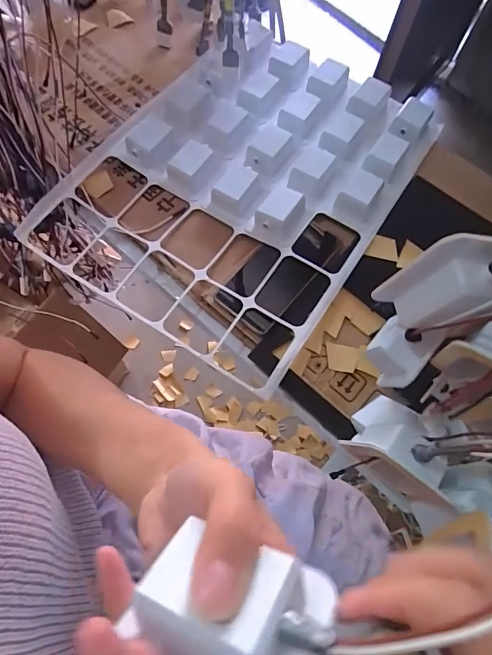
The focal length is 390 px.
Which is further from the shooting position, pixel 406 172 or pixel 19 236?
pixel 406 172

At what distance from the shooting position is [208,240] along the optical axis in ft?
1.630

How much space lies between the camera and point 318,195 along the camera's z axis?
51.3cm

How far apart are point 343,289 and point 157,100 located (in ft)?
1.201

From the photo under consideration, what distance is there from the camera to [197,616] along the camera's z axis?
0.138m

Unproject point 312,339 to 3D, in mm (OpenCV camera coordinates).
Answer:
(76, 14, 450)

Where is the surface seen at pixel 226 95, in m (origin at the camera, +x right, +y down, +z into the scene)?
(-0.028, -0.337, 0.570)

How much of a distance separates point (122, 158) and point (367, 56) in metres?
1.376

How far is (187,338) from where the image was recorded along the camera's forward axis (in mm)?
1092

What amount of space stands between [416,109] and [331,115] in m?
0.117

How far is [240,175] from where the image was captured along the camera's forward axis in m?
0.503

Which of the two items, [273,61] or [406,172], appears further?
[273,61]

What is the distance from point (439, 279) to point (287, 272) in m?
0.256

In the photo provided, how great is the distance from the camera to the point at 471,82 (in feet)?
4.768

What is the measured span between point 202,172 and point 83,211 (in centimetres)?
16.1

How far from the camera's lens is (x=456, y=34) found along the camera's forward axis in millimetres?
1378

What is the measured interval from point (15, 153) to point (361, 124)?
44.3 cm

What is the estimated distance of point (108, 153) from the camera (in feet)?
1.689

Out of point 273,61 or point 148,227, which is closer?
point 148,227

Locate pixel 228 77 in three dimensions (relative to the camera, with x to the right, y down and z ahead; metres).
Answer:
(-0.024, -0.348, 0.548)

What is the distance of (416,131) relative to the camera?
550 mm

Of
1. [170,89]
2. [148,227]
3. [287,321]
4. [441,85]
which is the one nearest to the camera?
[287,321]

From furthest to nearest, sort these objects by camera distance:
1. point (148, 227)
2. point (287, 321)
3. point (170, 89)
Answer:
point (170, 89) > point (148, 227) > point (287, 321)
